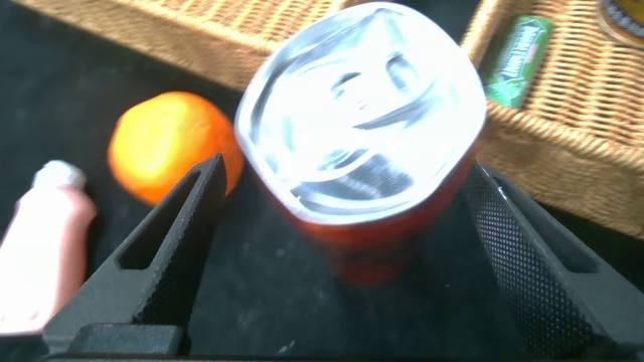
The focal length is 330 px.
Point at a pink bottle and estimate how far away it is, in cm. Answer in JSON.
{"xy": [43, 242], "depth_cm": 21.0}
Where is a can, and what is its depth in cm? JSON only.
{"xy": [383, 53], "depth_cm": 8.0}
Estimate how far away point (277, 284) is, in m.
0.21
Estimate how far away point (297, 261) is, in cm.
20.8
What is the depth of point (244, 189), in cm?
23.2
